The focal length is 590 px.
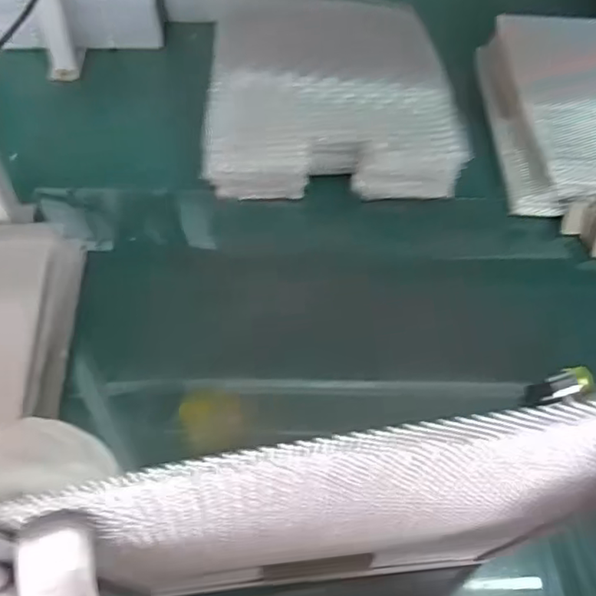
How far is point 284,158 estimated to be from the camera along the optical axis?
647 millimetres

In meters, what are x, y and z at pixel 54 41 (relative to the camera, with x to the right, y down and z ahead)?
(-0.333, -0.352, 0.810)

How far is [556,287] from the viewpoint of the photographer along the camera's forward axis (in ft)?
2.282

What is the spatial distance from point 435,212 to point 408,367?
201 mm

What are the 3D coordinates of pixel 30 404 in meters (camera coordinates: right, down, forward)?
(-0.227, 0.091, 0.502)

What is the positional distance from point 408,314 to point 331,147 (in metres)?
0.236

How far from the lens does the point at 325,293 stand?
0.786 m

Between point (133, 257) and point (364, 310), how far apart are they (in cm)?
43.4

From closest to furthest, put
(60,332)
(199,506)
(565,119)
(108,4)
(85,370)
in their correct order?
(199,506) → (60,332) → (565,119) → (108,4) → (85,370)

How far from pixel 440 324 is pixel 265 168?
0.294 m

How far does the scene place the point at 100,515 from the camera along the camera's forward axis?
21.2 centimetres

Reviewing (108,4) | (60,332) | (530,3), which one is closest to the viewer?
(60,332)

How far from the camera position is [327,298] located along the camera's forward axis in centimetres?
78.6

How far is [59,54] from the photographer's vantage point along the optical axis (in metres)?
0.825

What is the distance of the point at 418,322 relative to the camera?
0.753m

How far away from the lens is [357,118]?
2.222 feet

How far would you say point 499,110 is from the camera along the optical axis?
81.5cm

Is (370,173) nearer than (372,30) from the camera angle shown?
Yes

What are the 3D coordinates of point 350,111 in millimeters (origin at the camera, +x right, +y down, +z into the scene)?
(61, -214, 678)

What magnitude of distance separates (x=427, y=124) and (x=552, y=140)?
0.167 metres

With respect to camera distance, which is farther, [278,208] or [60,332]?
[278,208]

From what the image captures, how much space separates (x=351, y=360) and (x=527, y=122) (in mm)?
381

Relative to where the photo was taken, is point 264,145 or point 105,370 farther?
point 105,370
